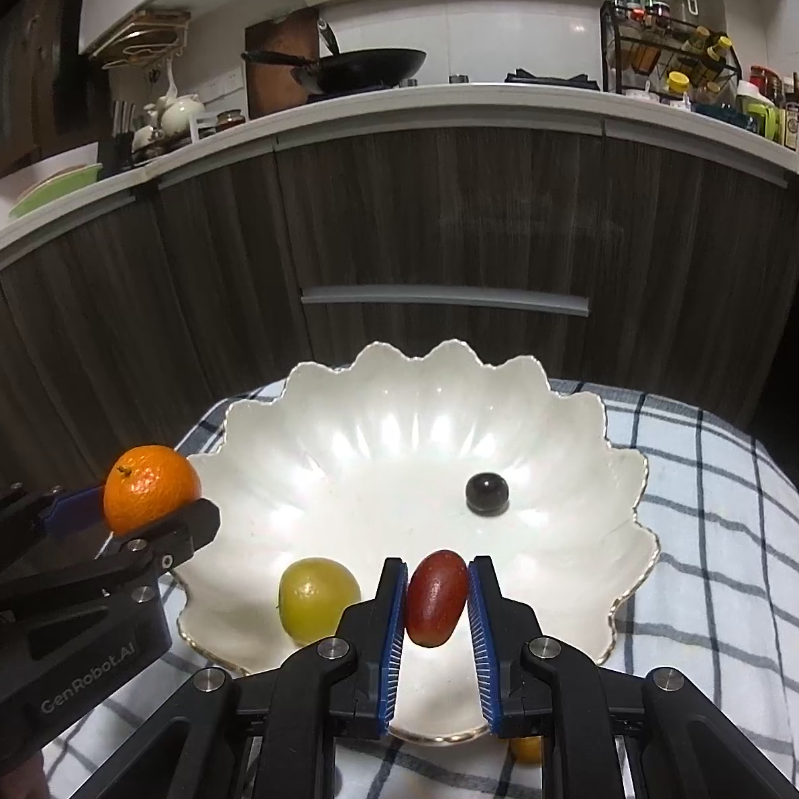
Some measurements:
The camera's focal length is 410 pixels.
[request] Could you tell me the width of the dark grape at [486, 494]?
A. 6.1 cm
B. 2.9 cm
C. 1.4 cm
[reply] B. 2.9 cm
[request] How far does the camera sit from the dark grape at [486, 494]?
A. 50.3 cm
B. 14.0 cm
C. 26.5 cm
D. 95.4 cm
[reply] C. 26.5 cm
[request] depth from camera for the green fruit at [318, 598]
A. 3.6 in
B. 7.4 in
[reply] B. 7.4 in
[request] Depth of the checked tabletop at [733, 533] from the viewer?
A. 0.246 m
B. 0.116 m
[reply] A. 0.246 m
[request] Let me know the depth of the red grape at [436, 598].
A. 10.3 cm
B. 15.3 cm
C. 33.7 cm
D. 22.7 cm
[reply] A. 10.3 cm
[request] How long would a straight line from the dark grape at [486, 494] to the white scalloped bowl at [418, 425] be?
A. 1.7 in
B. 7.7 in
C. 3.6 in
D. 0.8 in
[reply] C. 3.6 in
